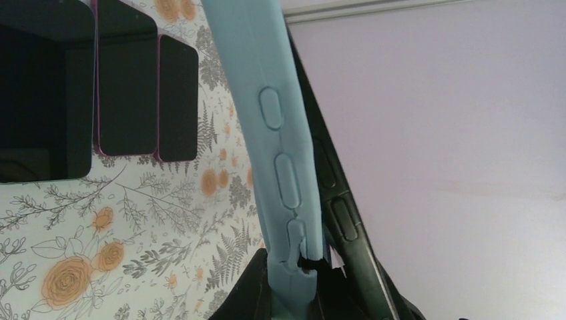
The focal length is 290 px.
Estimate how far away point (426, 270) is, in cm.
67.9
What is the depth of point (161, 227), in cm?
34.0
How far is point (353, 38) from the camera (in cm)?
68.7
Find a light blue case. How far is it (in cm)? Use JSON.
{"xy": [246, 23], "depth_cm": 5.7}
